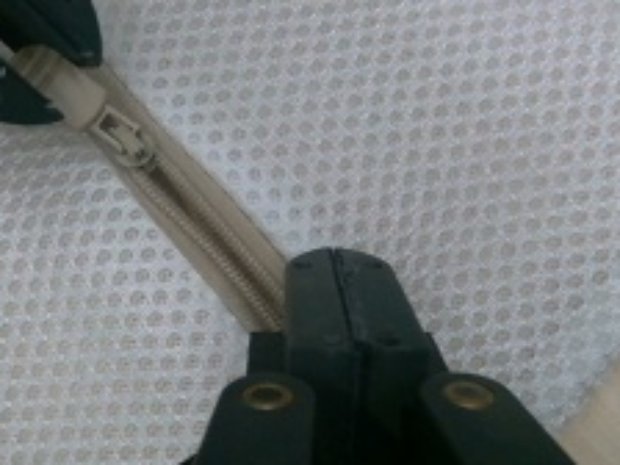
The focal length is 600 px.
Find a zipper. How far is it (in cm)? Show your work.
Position in the image: (203, 220)
Edges: (138, 200), (188, 156)
Size in pixels = √((188 − 138)² + (200 − 156)²) = 67 px
True size ≈ 1.3 cm
Depth = focal length × true size ÷ size in pixels = 600 × 1.3 ÷ 67 = 11.6 cm
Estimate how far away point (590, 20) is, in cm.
12.4
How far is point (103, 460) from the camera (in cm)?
10.2
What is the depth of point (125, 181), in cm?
12.2
